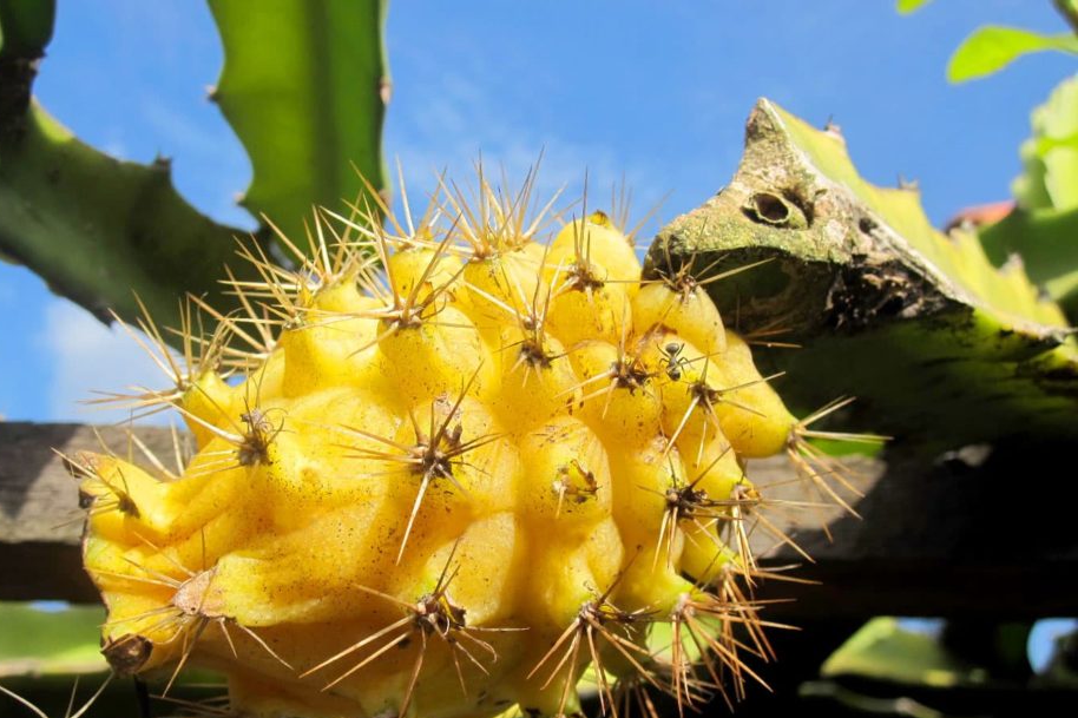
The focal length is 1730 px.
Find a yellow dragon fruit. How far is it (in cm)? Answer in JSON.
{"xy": [444, 493], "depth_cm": 22.8}
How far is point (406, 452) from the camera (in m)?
0.226
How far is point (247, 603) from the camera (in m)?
0.225
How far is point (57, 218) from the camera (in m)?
0.330
